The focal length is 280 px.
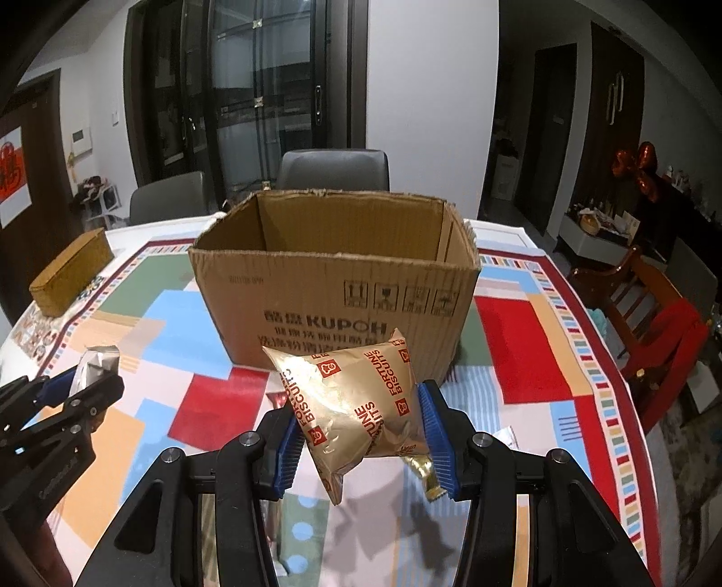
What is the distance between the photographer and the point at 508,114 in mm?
2530

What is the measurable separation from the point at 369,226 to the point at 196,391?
273mm

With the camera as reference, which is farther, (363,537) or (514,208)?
(514,208)

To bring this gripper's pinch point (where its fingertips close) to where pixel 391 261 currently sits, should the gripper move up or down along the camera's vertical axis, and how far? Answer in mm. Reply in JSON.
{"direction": "up", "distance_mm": 68}

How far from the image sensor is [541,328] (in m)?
0.341

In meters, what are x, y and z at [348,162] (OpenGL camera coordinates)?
(-0.054, 0.474, -0.800)

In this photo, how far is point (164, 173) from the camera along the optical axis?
1.471 metres

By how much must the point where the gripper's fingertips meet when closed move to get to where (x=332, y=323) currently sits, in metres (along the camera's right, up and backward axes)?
(-0.027, 0.027, -0.091)

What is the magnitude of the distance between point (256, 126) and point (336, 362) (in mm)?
1595

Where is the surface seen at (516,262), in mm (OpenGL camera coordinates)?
(294, 94, -479)

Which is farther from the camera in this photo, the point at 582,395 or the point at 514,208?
the point at 514,208

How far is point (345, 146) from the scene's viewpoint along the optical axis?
1240 millimetres

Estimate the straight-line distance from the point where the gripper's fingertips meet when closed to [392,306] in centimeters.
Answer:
8.4

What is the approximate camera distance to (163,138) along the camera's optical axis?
1.311m

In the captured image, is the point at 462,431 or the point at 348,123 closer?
the point at 462,431

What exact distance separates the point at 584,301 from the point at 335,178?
0.835 metres

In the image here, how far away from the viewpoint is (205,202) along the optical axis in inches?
28.61

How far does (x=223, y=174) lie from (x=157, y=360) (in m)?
1.542

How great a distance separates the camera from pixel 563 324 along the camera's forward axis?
34.5 cm

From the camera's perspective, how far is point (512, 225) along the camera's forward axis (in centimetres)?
245.9

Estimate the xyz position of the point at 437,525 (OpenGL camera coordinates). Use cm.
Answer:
(5.9, -17.5, -17.1)

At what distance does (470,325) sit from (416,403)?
276mm

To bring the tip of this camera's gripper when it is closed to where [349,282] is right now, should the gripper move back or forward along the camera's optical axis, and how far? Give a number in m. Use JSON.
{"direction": "forward", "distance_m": 0.062}

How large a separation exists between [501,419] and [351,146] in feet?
4.272

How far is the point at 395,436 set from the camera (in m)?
0.092

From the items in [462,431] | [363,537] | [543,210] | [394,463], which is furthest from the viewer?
[543,210]

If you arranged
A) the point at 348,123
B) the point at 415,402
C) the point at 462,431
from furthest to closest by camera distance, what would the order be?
1. the point at 348,123
2. the point at 415,402
3. the point at 462,431
